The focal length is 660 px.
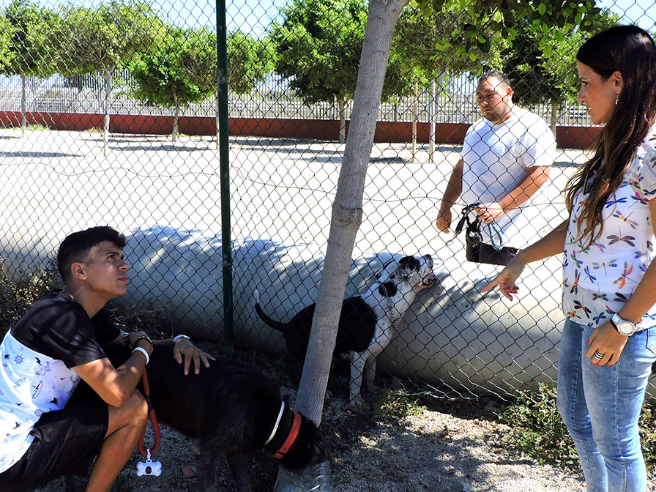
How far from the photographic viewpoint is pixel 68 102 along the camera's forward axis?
927 inches

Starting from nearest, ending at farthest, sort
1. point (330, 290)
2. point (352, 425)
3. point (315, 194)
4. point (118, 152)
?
point (330, 290)
point (352, 425)
point (315, 194)
point (118, 152)

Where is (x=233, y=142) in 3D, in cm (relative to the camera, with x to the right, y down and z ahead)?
(-293, -320, 2021)

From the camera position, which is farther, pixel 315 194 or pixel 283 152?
pixel 283 152

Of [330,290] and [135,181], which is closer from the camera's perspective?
[330,290]

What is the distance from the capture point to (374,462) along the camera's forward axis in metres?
3.06

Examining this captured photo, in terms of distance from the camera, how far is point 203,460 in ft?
8.46

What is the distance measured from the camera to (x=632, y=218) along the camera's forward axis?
5.89 ft

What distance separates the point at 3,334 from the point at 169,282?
1.09 meters

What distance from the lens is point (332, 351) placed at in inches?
110

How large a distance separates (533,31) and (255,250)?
2.31m

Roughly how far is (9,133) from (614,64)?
28591mm

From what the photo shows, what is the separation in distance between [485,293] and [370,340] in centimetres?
64

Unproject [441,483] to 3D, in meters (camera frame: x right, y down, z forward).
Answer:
(0.50, 1.04, 2.90)

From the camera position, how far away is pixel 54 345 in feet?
7.30

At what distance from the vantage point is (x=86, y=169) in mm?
15941

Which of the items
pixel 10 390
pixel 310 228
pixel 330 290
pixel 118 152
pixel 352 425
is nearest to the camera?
pixel 10 390

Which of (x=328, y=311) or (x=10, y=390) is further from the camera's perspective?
(x=328, y=311)

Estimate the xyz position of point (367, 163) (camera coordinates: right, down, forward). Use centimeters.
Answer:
(15, -32, 257)

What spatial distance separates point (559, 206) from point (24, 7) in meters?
7.92

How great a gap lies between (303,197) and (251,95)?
6695 mm

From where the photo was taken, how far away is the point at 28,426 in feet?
7.28

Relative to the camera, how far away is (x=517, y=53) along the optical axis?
11.7ft
